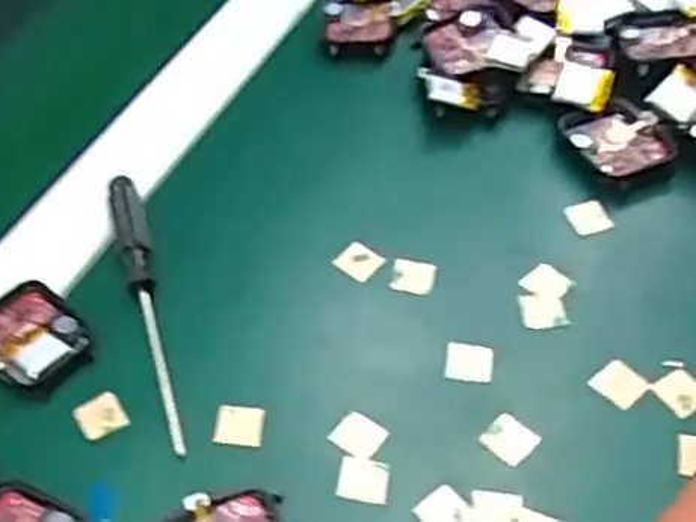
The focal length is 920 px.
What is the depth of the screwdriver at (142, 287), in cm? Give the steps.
Edges: (126, 176), (176, 455)
True size across the view ≈ 11.1 cm
Size in the image = √((176 − 126)² + (455 − 176)²) = 283 px
Depth = focal length × true size ÷ size in the image = 920 × 11.1 ÷ 283 = 36.1 cm
